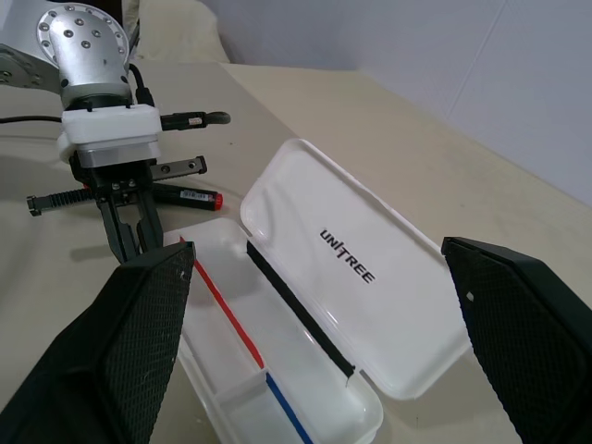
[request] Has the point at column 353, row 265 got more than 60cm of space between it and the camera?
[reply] no
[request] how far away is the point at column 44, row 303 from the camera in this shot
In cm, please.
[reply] It's roughly 25.3cm from the lens.
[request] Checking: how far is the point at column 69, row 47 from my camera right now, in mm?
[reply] 242mm, roughly.
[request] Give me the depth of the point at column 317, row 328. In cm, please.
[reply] About 26.5cm.
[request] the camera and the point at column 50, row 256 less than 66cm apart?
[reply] yes
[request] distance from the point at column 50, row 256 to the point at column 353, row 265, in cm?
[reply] Estimated: 23.5cm.
